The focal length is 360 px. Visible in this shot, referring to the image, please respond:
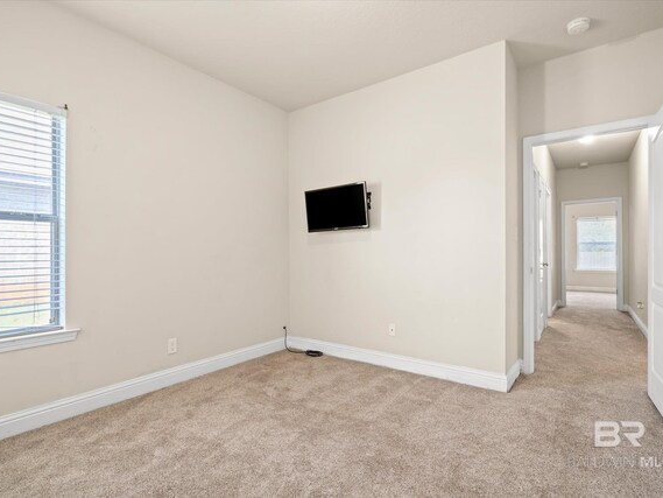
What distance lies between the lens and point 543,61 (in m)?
3.23

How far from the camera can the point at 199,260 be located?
3.38 metres

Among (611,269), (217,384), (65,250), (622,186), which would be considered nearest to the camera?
(65,250)

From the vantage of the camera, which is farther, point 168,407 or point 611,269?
point 611,269

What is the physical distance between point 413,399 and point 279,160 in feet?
9.64

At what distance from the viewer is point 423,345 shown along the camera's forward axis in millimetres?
3364

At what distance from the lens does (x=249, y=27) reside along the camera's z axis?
274 cm

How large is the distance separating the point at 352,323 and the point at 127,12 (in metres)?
3.25

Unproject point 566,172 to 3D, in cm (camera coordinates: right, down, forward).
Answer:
(509, -166, 771)

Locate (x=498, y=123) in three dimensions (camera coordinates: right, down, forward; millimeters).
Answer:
(1368, -1032, 2937)

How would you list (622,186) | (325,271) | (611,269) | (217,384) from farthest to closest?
1. (611,269)
2. (622,186)
3. (325,271)
4. (217,384)

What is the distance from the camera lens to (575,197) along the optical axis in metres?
7.58

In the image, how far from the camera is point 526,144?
3.32m

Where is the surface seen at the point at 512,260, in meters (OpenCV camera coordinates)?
(1.56, 0.10, 3.08)

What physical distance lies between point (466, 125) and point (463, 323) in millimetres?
1719

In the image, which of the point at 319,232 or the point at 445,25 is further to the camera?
the point at 319,232

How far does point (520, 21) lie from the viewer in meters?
2.64

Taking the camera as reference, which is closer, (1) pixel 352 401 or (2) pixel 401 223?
(1) pixel 352 401

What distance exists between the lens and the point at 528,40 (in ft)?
9.44

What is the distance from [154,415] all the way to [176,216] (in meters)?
1.60

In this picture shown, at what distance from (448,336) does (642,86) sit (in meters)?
2.53

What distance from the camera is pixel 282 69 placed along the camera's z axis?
337cm

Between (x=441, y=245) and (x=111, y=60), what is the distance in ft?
10.0
